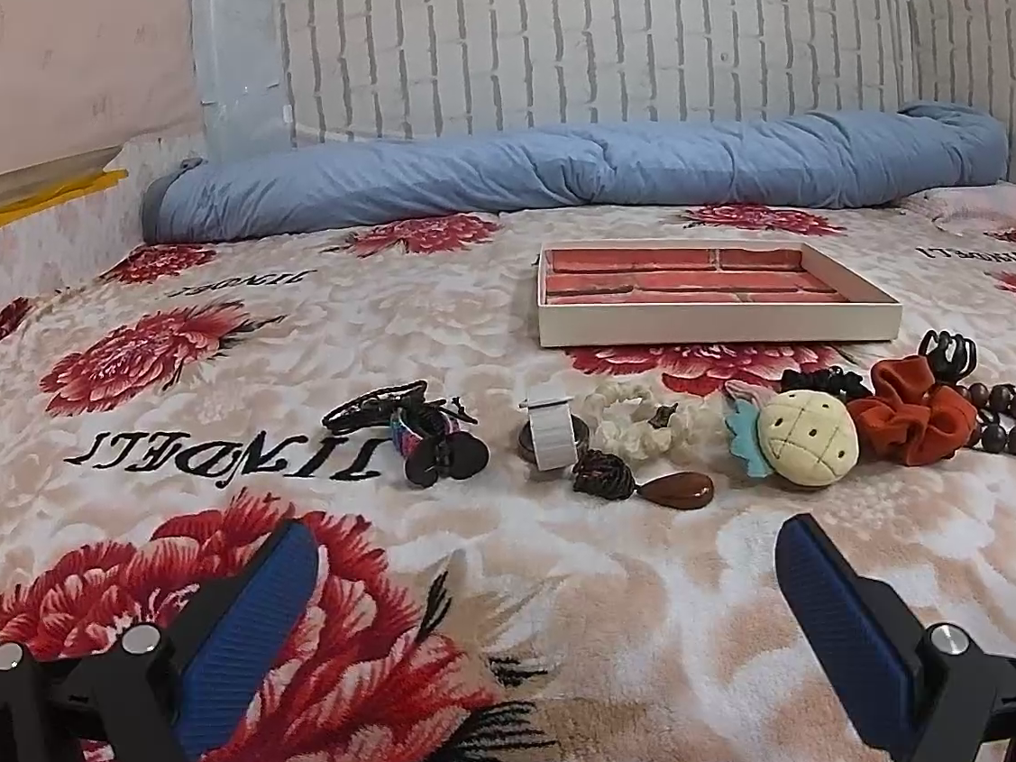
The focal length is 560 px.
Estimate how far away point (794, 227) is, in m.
0.83
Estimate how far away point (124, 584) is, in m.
0.20
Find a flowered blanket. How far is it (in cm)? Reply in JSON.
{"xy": [184, 354], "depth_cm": 47.5}
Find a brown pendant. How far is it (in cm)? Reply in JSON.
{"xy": [677, 488], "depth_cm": 28.0}
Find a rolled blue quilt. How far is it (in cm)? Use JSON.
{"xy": [581, 177], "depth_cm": 100.3}
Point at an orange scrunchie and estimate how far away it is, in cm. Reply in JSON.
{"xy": [912, 417], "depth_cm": 25.2}
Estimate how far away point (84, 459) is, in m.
0.32
